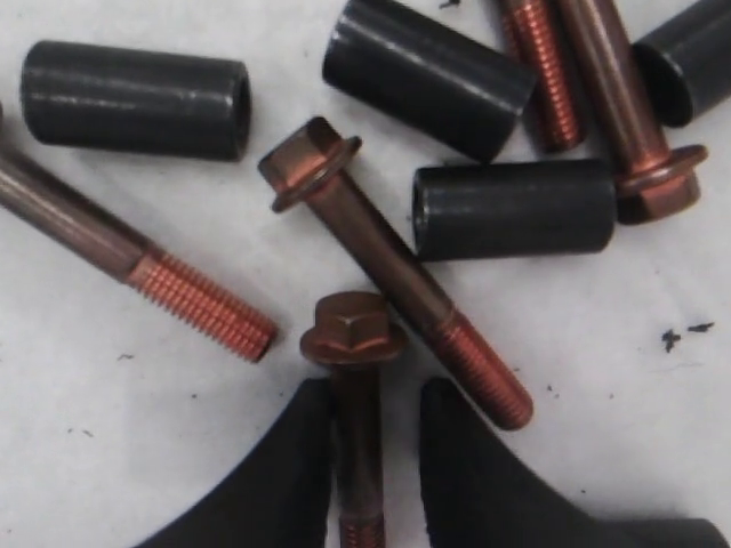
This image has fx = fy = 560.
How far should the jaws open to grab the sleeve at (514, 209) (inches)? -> 0.7 inches
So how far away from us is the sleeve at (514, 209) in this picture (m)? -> 0.107 metres
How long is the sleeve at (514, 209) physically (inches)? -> 1.5 inches
